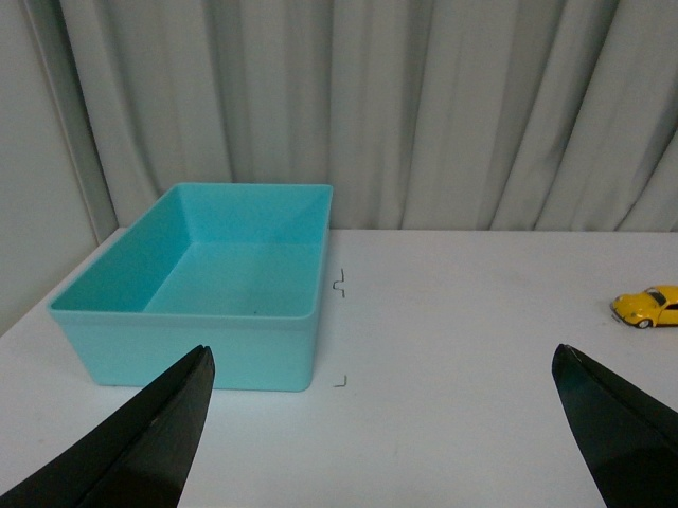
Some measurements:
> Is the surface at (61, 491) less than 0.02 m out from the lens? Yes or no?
no
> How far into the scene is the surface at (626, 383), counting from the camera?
approximately 8.4 cm
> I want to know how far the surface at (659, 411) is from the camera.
approximately 7.6 cm
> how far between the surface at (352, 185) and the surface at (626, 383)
approximately 56.1 cm
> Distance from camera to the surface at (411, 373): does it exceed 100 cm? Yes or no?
no
